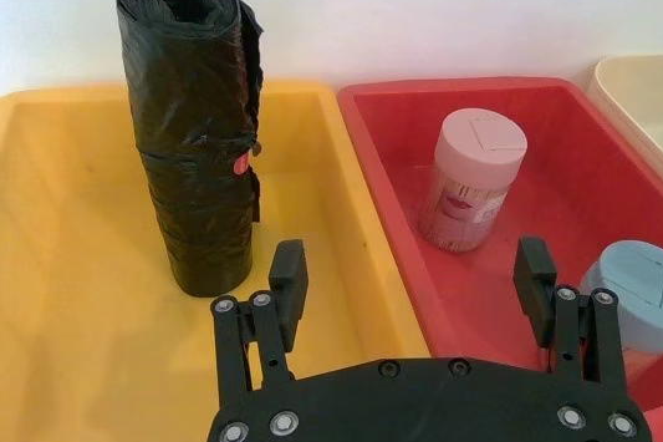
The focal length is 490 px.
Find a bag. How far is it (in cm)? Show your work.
Pixel: (187, 137)
Opposite edges: (134, 137), (258, 122)
Size in pixels = √((258 − 134)² + (137 − 122)²) = 125 px
Real size ≈ 5.0 cm
Depth = focal length × real size / size in pixels = 490 × 5.0 / 125 = 19.6 cm
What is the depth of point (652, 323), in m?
0.214
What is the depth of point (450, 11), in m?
0.317
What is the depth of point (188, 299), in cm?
27.4
